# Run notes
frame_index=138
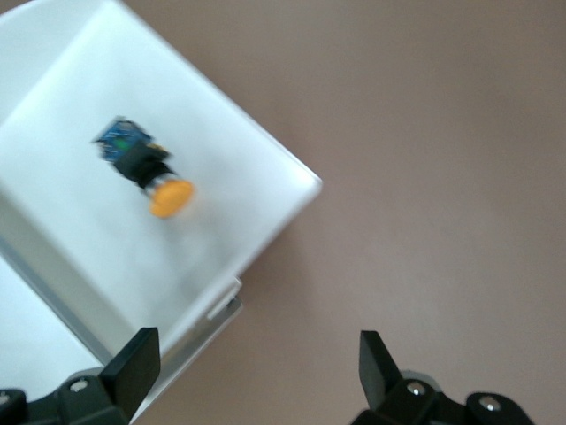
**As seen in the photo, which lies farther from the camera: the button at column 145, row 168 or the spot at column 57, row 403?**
The button at column 145, row 168

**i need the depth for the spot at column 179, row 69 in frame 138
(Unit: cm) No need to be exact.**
30 cm

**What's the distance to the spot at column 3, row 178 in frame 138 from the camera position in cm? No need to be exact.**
31 cm

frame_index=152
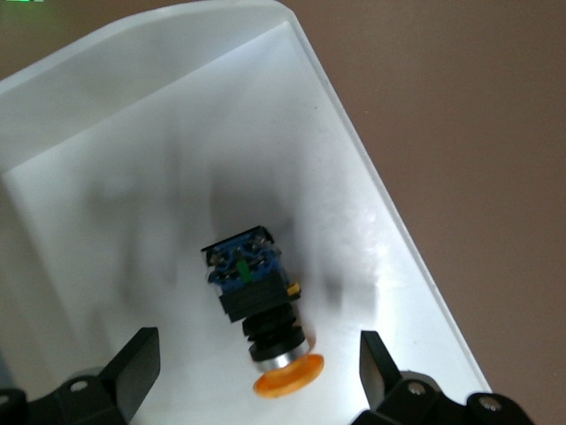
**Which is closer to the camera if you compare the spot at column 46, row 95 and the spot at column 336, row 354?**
The spot at column 46, row 95

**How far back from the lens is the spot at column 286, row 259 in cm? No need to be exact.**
20 cm

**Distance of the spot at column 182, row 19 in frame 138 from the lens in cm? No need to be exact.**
52 cm

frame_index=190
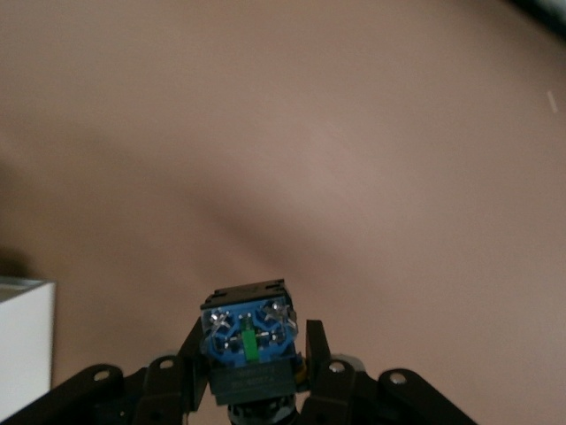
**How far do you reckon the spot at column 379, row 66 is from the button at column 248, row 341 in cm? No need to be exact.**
38 cm

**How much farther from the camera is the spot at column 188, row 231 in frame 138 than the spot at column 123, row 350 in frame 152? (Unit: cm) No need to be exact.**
16 cm

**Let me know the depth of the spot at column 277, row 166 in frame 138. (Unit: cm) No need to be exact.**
28 cm

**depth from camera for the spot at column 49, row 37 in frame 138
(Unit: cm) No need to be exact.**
29 cm

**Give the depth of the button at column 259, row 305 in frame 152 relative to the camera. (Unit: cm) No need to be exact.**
17 cm

